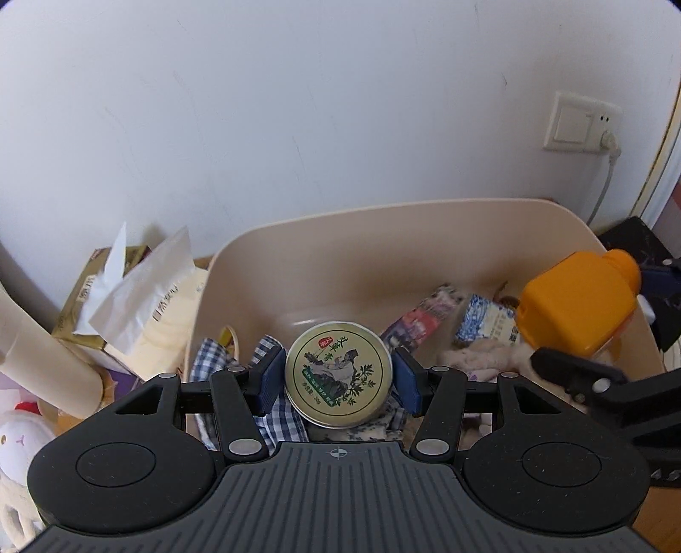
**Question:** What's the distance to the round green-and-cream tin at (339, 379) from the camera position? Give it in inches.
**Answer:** Roughly 4.8 inches.

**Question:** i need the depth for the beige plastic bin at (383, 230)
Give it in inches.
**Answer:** Roughly 9.7 inches.

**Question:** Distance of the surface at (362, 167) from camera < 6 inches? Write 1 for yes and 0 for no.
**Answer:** 0

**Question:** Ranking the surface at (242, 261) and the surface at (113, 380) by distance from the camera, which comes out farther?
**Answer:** The surface at (113, 380).

